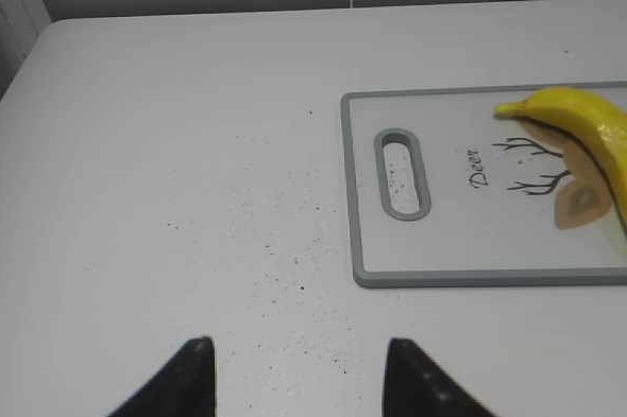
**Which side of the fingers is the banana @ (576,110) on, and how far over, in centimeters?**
Right 24.2 cm

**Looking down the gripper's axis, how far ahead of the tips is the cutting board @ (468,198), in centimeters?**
32.0 cm

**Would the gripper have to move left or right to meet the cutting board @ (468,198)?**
Right

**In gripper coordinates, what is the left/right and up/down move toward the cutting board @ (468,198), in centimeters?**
Right 14.3 cm and down 4.9 cm

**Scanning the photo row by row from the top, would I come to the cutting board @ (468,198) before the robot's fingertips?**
Yes

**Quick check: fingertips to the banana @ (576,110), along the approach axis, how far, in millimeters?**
365 mm

